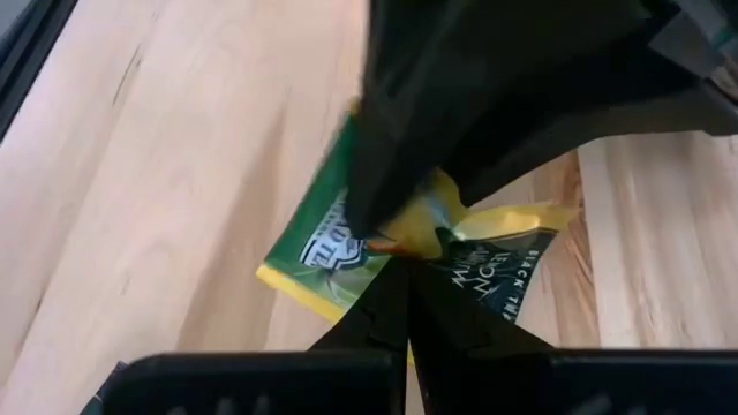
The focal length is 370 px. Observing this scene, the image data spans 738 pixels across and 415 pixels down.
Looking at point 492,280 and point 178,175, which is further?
point 178,175

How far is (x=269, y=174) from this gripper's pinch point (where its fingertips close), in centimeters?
5.0

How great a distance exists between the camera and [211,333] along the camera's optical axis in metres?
0.096

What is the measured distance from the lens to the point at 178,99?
12.2 cm

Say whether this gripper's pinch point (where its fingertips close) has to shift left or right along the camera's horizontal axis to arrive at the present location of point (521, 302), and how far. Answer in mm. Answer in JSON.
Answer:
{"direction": "right", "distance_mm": 24}

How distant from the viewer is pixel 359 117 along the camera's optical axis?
0.088m

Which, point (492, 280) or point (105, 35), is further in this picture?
point (105, 35)

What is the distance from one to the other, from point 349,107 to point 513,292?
0.068 metres

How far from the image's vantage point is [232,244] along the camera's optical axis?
10.4cm

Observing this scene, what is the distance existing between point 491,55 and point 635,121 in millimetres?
42

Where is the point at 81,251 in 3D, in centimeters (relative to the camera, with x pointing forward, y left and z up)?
(10.7, 8.5, -1.3)

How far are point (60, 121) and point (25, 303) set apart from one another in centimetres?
5.9

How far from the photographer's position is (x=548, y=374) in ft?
0.117

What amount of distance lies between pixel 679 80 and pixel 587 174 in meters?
0.031

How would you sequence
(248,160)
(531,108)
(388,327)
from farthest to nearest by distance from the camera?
(248,160)
(531,108)
(388,327)

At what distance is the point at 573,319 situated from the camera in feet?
0.278

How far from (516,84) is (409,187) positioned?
3.4 centimetres

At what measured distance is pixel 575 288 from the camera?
8.7cm

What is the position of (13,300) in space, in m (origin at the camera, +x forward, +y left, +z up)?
(0.103, 0.101, -0.026)

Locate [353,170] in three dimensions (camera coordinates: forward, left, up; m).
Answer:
(0.099, 0.006, 0.010)

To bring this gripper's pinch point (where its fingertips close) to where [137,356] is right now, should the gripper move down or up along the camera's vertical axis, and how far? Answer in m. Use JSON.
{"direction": "down", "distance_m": 0.020}

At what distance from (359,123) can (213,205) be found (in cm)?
5.1

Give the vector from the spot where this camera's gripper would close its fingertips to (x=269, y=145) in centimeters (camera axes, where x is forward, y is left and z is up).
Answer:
(0.4, 4.3, 3.7)

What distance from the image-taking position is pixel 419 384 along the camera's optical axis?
8.8 centimetres

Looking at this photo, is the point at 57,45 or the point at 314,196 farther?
the point at 57,45

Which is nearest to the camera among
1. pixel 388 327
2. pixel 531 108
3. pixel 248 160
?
pixel 388 327

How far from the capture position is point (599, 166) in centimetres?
10.2
